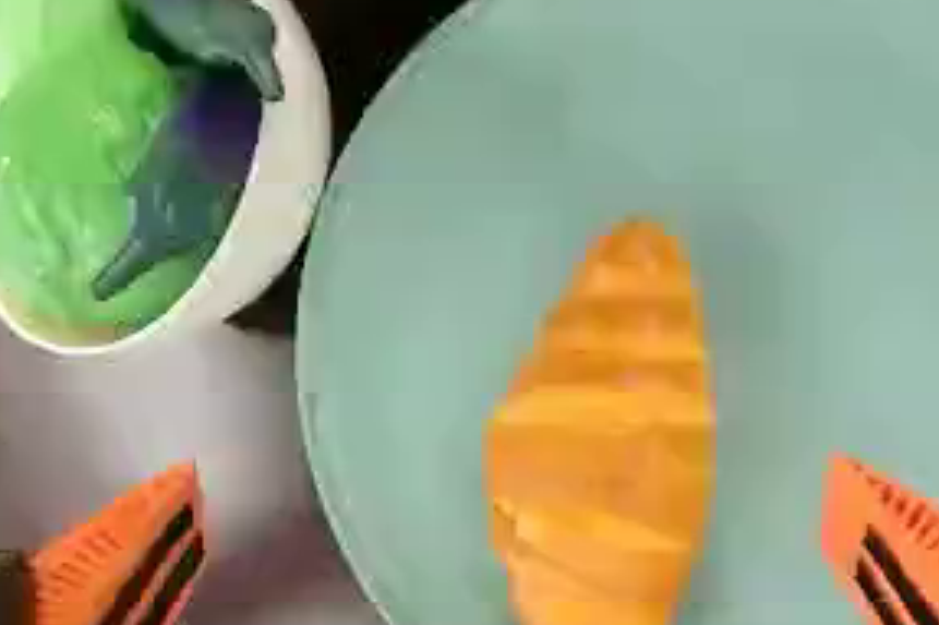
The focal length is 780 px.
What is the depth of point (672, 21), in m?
0.237
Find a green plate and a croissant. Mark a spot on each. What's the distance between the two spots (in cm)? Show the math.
Green plate: at (907, 207), depth ~ 21.0 cm
Croissant: at (600, 433), depth ~ 20.8 cm
Gap in the image plane ~ 10.3 cm
Depth gap = 21.0 - 20.8 = 0.2 cm
Distance = sqrt(gap in the image plane**2 + depth gap**2) = sqrt(10.3**2 + 0.2**2) = 10.3 cm
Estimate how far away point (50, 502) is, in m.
0.362
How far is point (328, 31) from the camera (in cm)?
31.2
